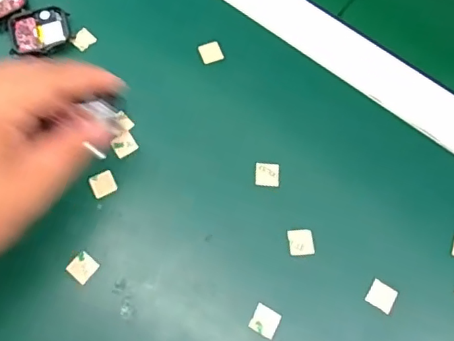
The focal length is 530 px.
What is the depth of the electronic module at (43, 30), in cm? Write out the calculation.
Endpoints: (8, 29), (70, 29)
Real span ≈ 4.7 cm
Span in the image = 70 − 8 = 62 px
Depth = focal length × real span / span in the image = 530 × 4.7 / 62 = 40.2 cm
